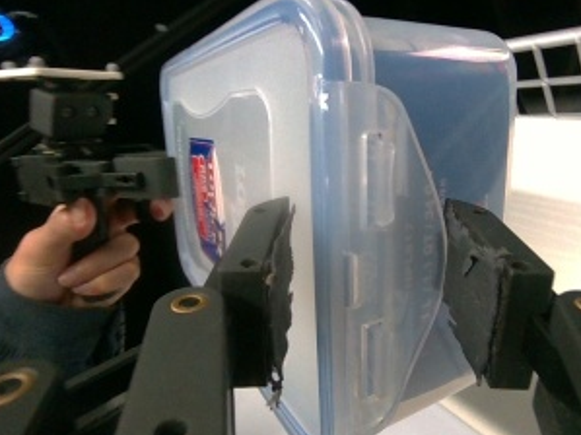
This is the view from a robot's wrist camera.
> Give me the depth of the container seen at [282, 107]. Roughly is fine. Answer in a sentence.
That's 13 cm.
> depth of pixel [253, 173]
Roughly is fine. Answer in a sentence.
It's about 17 cm away.
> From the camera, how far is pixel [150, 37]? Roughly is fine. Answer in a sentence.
It's roughly 112 cm from the lens.
